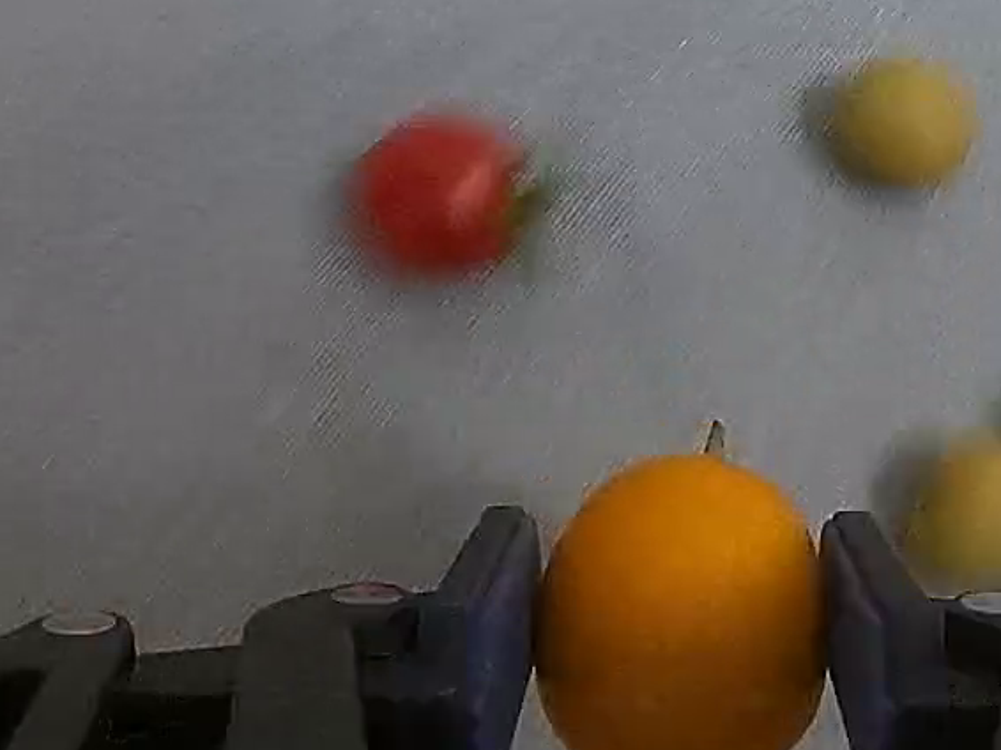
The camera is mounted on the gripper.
Question: Imagine sliding the red tomato near (441, 195) to where the yellow-orange citrus near (683, 616) is: how far left/right, up/down and forward/back does it go, by the camera's axes?
Answer: right 4.4 centimetres; down 4.3 centimetres; back 10.7 centimetres

Question: Across the image, toward the single pale yellow fruit near (901, 124), which way does the red tomato near (441, 195) need to go? Left or right?
Answer: right

Question: Quick one: in the image, is the single pale yellow fruit near (901, 124) down or up from the yellow-orange citrus?
Answer: up

Question: With the gripper camera view in mind, would the single pale yellow fruit near (901, 124) be narrower than 1 centimetre? Answer yes or no.
Answer: no

Question: is the red tomato near (441, 195) less than 2 centimetres across
Answer yes or no.
Answer: no

